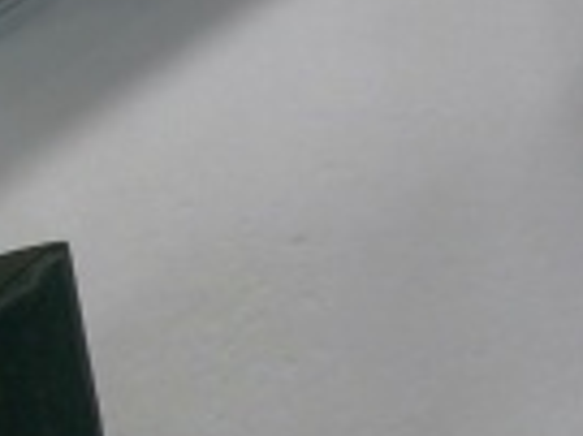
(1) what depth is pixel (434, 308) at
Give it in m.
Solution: Depth: 0.146 m.
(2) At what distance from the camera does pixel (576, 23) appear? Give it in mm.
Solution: It's 176 mm away.
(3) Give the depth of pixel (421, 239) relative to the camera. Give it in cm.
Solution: Around 15.4 cm.
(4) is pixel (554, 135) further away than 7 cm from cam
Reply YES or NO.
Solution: YES
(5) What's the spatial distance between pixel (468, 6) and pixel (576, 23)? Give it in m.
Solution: I get 0.022 m.
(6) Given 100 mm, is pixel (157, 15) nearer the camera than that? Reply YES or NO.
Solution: NO
